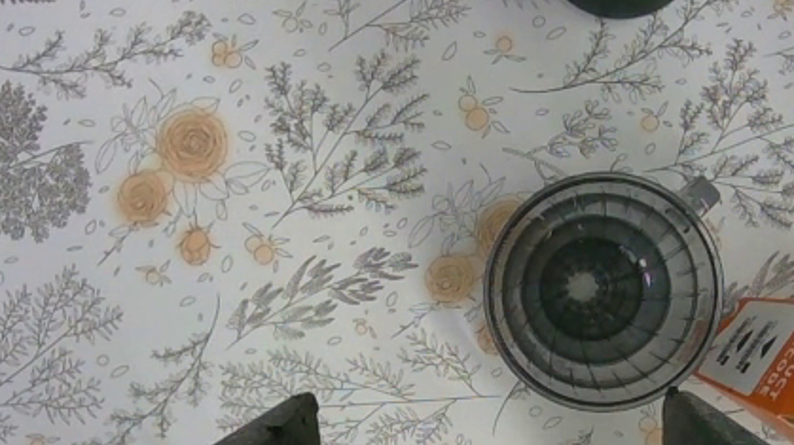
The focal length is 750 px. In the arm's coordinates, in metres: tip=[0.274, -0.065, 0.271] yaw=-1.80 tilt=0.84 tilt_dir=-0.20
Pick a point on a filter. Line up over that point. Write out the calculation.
Filter: at (603, 283)
Spot straight below the gripper: (509, 346)
Error right in the image ≈ 0.049 m
Error up in the image ≈ 0.029 m
Image right, in the arm's axes = (cos(yaw), sin(yaw)) = (cos(-1.80), sin(-1.80)) = (-0.227, -0.974)
Image up, in the arm's axes = (-sin(yaw), cos(yaw)) = (0.974, -0.227)
Move = error right × image right + error up × image up = 0.049 × (-0.227, -0.974) + 0.029 × (0.974, -0.227) = (0.017, -0.054) m
Target = tip + move = (0.274, -0.065) + (0.017, -0.054) = (0.291, -0.119) m
Length of the move = √(0.017² + (-0.054)²) = 0.057 m
Lined up to begin with (within 0.02 m)? 0.057 ≥ 0.02, so no
